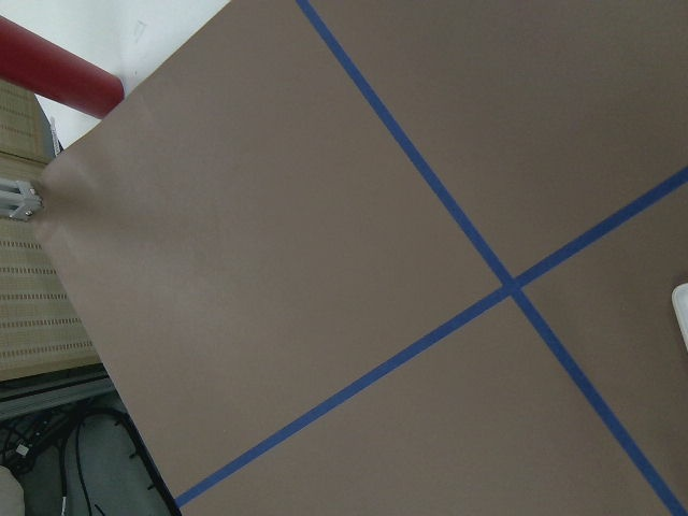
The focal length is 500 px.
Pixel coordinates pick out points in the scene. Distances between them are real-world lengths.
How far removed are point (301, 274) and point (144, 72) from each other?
39.0 centimetres

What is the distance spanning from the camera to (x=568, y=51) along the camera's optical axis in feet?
1.365

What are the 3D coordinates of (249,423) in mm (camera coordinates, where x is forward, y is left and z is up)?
(491, 93, -159)

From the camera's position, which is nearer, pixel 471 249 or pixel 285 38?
pixel 471 249

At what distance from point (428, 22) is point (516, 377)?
1.063 ft

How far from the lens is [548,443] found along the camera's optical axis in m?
0.407

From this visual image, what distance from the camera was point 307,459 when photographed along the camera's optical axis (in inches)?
18.52

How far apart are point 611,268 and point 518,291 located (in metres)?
0.073

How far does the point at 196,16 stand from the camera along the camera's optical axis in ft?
2.100

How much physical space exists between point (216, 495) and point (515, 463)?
11.40 inches

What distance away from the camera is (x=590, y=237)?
0.404 metres

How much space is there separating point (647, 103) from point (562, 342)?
0.662 feet

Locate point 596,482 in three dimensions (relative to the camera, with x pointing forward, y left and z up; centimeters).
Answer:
(39.5, -19.9, -17.5)

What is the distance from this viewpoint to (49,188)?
1.915 feet

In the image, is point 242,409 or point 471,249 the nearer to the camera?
point 471,249

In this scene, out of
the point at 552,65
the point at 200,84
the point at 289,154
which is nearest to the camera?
the point at 552,65

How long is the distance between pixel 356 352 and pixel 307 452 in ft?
0.350

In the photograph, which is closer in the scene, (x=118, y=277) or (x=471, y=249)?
(x=471, y=249)

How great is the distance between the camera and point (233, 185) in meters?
0.509

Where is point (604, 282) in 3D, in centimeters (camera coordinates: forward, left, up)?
(40.0, -20.8, -1.7)

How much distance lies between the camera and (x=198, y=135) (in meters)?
0.525

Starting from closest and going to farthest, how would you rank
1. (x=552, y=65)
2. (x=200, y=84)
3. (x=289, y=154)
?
(x=552, y=65)
(x=289, y=154)
(x=200, y=84)

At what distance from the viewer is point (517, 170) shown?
1.391 feet
